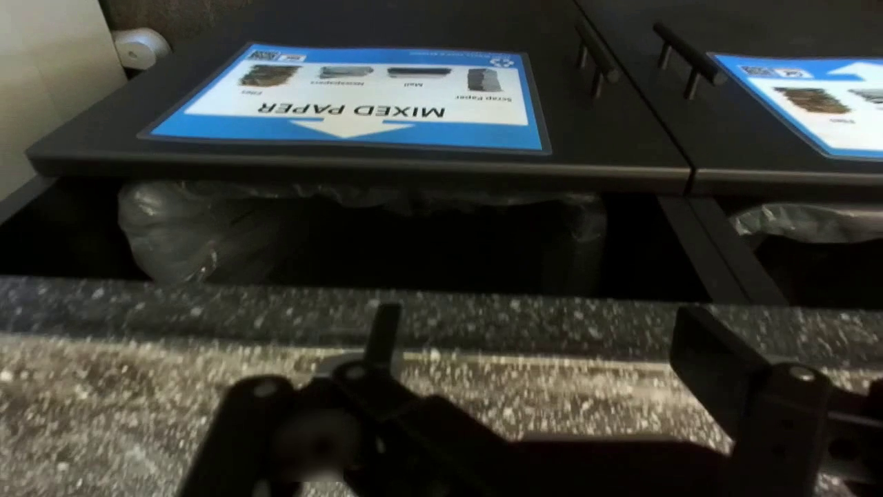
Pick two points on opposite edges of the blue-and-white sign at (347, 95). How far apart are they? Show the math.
Physical span ≈ 28.5 cm
Opposite edges: (199, 90), (536, 102)
Apparent span = √((536 - 199)² + (102 - 90)²) = 337 px
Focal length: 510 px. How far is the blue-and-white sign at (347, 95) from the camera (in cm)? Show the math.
Distance = focal length · physical span / apparent span = 510 · 28.5 / 337 = 43.1 cm
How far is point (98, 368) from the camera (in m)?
0.201
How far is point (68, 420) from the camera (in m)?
0.225
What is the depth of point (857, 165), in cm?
34.9
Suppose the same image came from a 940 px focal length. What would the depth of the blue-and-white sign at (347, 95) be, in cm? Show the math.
Distance = focal length · physical span / apparent span = 940 · 28.5 / 337 = 79.5 cm
